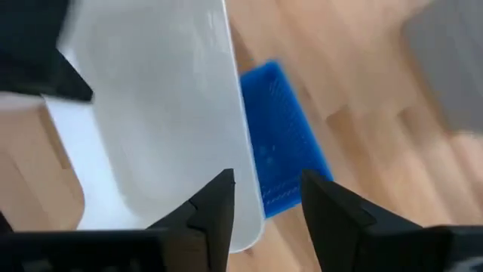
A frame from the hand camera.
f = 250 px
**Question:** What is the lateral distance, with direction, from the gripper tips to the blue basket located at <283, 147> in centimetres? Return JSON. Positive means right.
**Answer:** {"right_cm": 4.0}

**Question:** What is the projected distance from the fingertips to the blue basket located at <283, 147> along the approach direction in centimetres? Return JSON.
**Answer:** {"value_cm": 20.6}

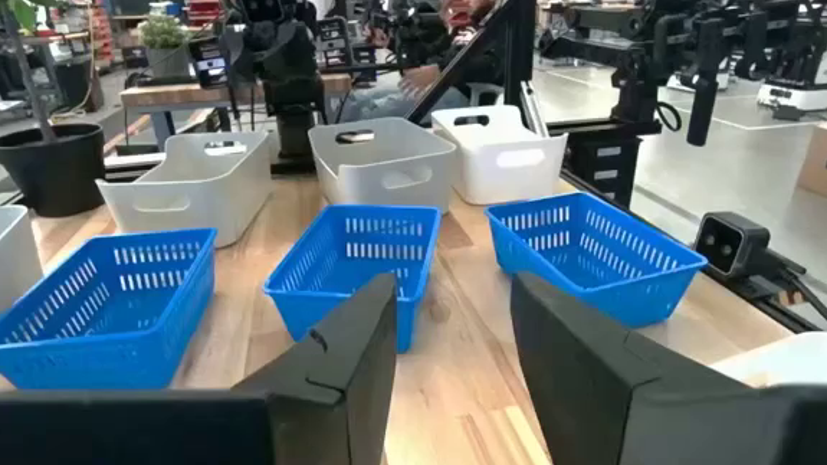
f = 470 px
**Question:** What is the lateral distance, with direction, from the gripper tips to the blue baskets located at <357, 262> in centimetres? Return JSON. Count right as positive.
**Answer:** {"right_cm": -7.1}

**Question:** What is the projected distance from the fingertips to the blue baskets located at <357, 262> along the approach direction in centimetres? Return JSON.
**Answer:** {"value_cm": 32.0}

